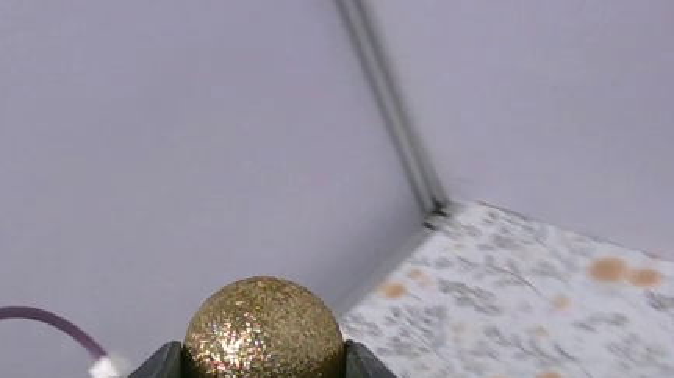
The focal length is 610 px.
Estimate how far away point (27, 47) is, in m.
0.608
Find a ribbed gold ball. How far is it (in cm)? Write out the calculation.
Position in the image: (263, 358)
Opposite edges: (183, 358), (343, 358)
Span in pixels = 343 - 183 = 160 px
Actual span ≈ 3.5 cm
Depth = focal length × actual span / span in pixels = 610 × 3.5 / 160 = 13.3 cm
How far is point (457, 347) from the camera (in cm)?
71.8
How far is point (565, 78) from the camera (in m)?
0.605
